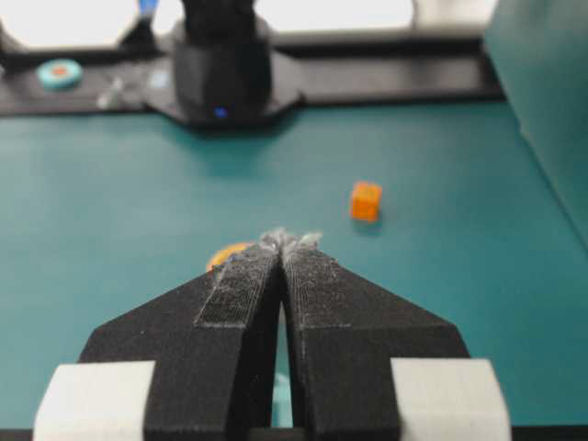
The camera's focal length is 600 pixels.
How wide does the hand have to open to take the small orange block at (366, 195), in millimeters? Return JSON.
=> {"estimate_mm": 24}
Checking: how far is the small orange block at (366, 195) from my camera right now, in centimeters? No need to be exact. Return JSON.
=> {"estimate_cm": 52}
